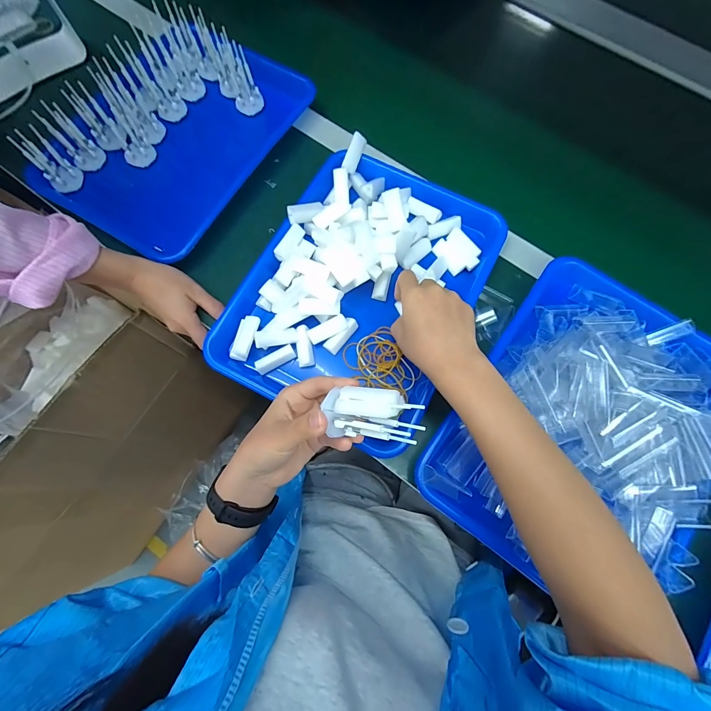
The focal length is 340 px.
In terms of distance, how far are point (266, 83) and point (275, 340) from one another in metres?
0.369

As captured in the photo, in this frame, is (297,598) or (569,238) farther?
(569,238)

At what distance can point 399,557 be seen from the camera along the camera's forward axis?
412 mm

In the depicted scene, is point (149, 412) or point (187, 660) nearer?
point (187, 660)

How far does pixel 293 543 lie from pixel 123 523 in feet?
1.817

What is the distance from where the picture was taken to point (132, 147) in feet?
1.473

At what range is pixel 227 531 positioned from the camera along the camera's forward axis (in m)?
0.335

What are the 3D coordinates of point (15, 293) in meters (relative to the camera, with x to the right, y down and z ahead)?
(-0.312, -0.057, 0.316)

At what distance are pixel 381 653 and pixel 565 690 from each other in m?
0.125

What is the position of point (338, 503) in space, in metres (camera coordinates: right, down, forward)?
(-0.023, 0.204, 0.474)

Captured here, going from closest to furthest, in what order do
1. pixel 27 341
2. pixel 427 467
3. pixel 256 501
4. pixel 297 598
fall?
pixel 297 598
pixel 256 501
pixel 427 467
pixel 27 341

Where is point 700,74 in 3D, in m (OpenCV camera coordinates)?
(0.619, -0.505, 0.616)

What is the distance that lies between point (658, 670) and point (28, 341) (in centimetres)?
85.1

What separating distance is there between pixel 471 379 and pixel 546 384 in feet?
0.413

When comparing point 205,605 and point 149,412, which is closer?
point 205,605

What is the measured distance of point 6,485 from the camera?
43.4 centimetres

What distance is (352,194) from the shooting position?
1.504 feet

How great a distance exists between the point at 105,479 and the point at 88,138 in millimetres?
527

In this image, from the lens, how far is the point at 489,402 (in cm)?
27.6

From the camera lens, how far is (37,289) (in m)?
0.315

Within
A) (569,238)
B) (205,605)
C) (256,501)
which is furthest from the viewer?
(569,238)

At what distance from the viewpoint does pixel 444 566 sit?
1.430ft

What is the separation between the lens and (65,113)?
420mm
